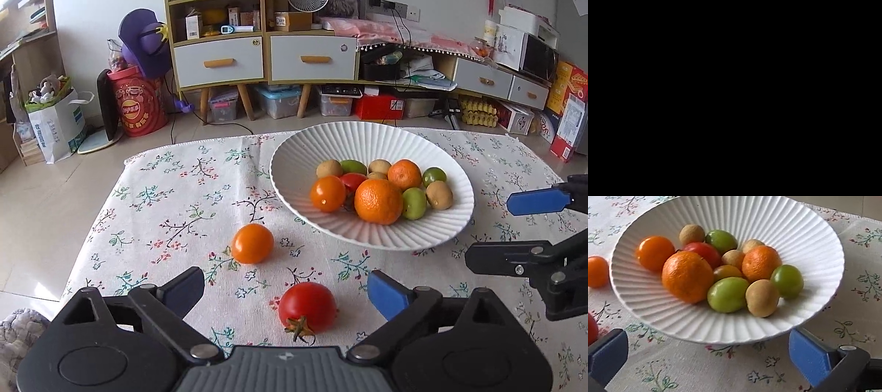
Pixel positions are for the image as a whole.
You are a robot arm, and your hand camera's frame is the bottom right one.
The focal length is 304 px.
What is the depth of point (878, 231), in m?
0.34
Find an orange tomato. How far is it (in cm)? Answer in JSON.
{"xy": [593, 271], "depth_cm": 29.2}
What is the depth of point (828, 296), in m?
0.21
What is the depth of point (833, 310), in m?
0.26
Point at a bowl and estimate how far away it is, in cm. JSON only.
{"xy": [731, 213], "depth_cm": 34.0}
